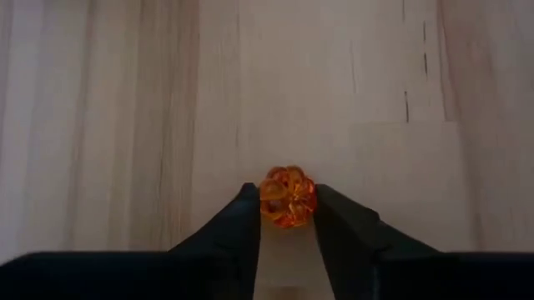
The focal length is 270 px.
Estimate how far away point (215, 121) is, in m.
0.110
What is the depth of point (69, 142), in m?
0.109
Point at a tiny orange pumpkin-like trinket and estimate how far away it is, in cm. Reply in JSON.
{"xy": [288, 197], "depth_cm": 9.3}
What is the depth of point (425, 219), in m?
0.104
